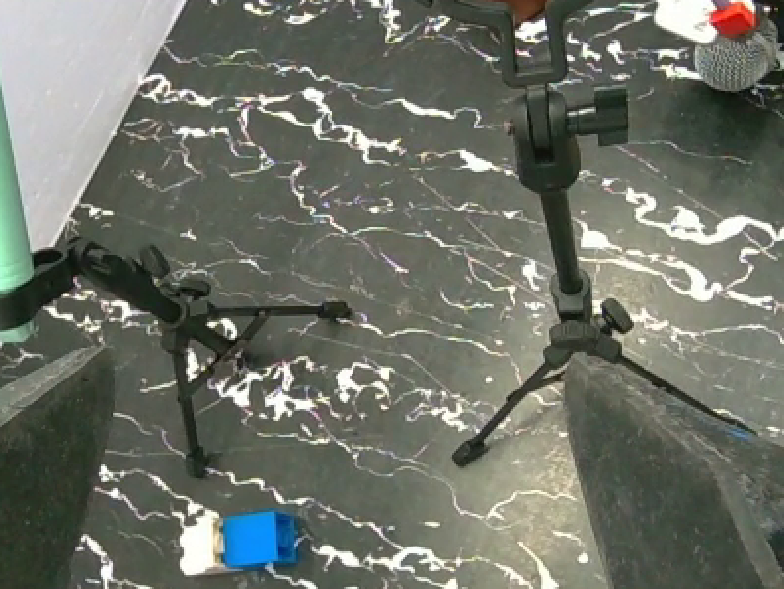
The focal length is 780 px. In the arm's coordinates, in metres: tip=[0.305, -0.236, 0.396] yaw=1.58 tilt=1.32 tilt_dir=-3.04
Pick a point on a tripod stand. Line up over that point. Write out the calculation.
Tripod stand: pixel (548, 127)
Going straight down, the gripper lands at: (537, 548)
Error right in the image ~ 0.044 m
Error up in the image ~ 0.092 m
Image right, in the arm's axes = (cos(yaw), sin(yaw)) = (cos(1.58), sin(1.58)) = (-0.009, 1.000)
Image up, in the arm's axes = (-sin(yaw), cos(yaw)) = (-1.000, -0.009)
Move = error right * image right + error up * image up = 0.044 * (-0.009, 1.000) + 0.092 * (-1.000, -0.009) = (-0.092, 0.043) m
Target = tip + move = (0.305, -0.236) + (-0.092, 0.043) = (0.213, -0.193) m
Distance to move = sqrt((-0.092)**2 + 0.043**2) = 0.102 m
Already lined up (within 0.02 m)? 0.102 >= 0.02, so no
